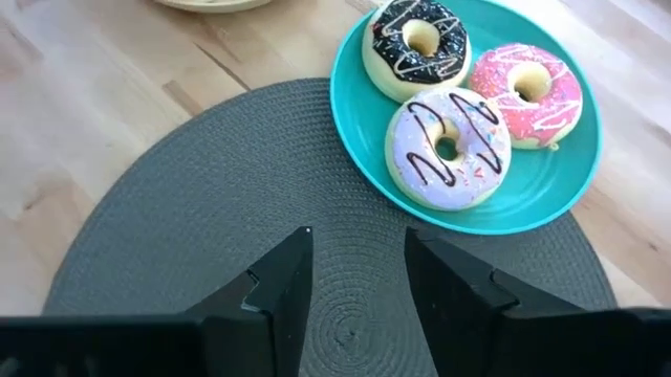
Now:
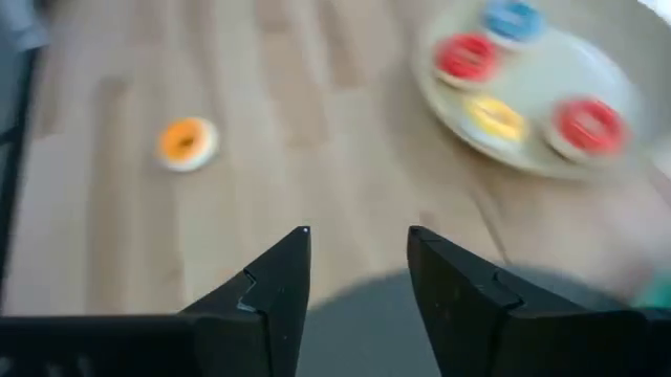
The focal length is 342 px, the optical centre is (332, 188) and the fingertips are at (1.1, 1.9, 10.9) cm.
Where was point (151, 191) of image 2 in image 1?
out of view
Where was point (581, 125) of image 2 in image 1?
out of view
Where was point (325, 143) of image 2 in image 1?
[38, 62]
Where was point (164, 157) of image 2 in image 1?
out of view
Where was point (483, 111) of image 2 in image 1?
out of view
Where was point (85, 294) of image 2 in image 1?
out of view
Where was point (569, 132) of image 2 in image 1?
out of view
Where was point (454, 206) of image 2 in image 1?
[190, 66]
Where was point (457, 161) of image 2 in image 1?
[176, 29]
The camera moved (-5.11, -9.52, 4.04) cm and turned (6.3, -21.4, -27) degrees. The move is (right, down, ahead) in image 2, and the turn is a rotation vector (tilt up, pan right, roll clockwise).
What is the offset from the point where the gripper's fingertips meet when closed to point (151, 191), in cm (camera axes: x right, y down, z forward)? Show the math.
In image 1: out of view, so can't triangulate
Estimated depth ≈ 28.2 cm
Right of the camera = (x - centre x) * depth / focal length = (151 - 332) * 28.2 / 342 = -14.9 cm
Down from the camera = (y - centre y) * depth / focal length = (191 - 188) * 28.2 / 342 = 0.2 cm
Offset = (right, down, depth) - fingertips = (-14.9, 0.2, 28.2) - (1.1, 1.9, 10.9) = (-16.0, -1.7, 17.3) cm
Between the fingers? no
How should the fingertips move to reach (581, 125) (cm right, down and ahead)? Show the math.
In image 1: out of view, so can't triangulate
Estimated depth ≈ 24.1 cm
Right of the camera ≈ 17.8 cm
Down from the camera ≈ -4.5 cm
Offset = (right, down, depth) - fingertips = (17.8, -4.5, 24.1) - (1.1, 1.9, 10.9) = (16.7, -6.4, 13.2) cm
Between the fingers? no
